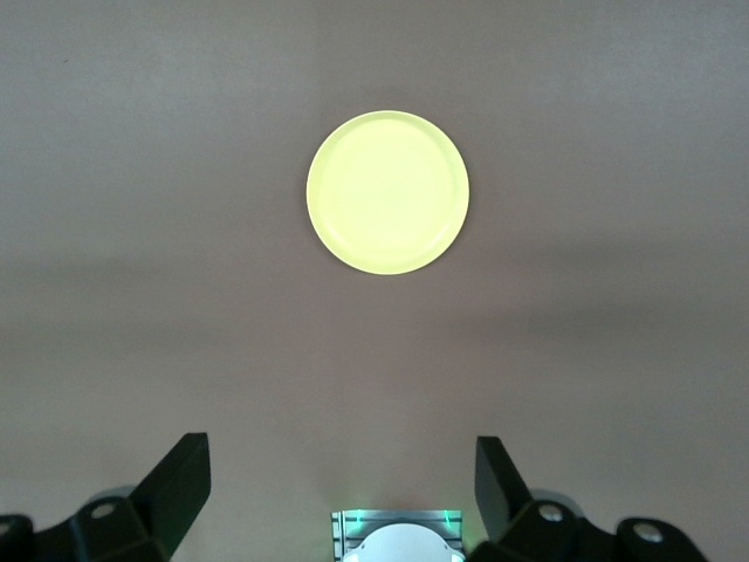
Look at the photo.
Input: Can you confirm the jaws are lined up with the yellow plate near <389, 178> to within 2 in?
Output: No
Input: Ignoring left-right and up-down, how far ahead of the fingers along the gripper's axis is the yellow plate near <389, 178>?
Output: Around 37.4 cm to go.
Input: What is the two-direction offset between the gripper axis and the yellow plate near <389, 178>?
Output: Move the gripper 2.8 cm right and 13.7 cm up.
